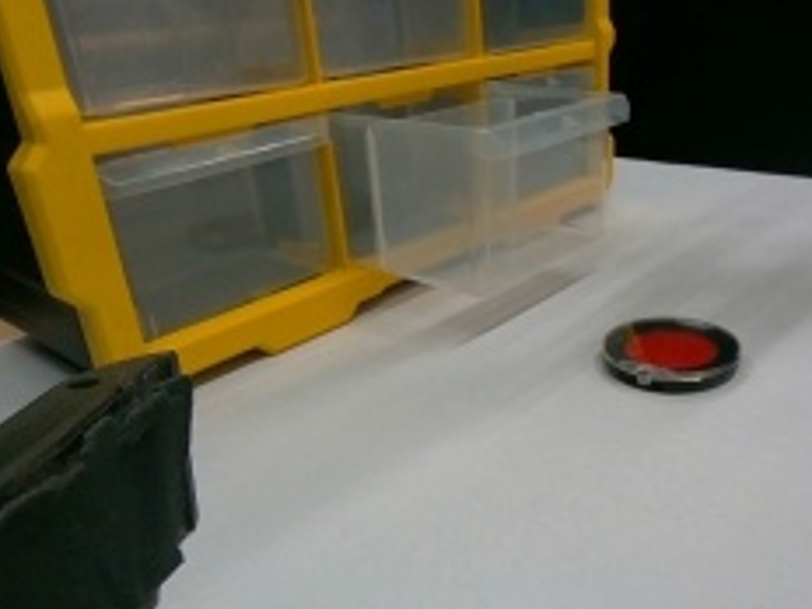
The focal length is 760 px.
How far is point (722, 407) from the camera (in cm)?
31.0
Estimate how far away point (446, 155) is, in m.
0.339
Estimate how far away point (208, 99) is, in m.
0.332
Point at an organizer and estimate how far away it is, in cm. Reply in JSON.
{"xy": [316, 106], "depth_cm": 36.9}
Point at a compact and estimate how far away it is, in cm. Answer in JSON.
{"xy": [670, 355], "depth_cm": 33.7}
